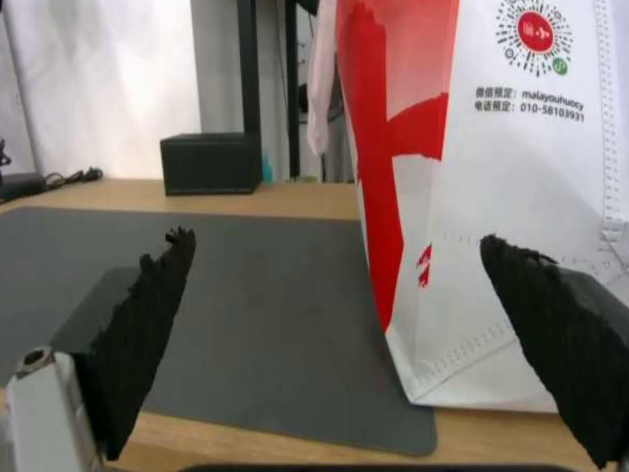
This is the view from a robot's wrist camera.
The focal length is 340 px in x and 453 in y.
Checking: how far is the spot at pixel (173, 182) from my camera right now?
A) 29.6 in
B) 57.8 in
A)
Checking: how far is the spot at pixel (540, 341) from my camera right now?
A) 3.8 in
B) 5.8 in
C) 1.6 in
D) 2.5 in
A)
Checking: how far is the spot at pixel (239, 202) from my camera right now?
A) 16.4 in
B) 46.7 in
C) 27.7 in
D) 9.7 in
C)
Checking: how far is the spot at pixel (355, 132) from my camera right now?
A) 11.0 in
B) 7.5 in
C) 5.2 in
A)
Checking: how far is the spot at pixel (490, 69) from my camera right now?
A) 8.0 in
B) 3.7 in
A)
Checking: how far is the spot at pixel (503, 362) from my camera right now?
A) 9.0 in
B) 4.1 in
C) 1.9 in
A)
